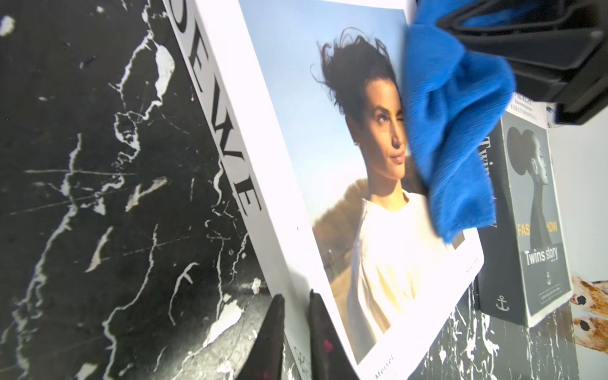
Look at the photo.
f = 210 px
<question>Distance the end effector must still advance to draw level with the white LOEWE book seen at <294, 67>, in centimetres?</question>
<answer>6.5 centimetres</answer>
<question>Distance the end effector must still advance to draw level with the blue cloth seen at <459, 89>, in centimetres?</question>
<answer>10.4 centimetres</answer>
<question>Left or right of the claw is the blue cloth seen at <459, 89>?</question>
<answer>right</answer>
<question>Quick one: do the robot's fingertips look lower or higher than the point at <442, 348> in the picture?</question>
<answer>higher</answer>
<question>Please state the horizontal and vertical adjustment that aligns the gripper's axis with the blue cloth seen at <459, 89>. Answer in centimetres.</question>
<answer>11.6 centimetres to the right, 7.7 centimetres up</answer>
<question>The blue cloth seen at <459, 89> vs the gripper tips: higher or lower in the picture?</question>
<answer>higher</answer>
